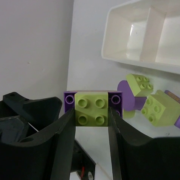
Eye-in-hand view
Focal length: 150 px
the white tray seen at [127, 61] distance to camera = 23.3 cm.
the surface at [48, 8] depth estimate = 68.4 cm.
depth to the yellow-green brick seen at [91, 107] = 14.0 cm.
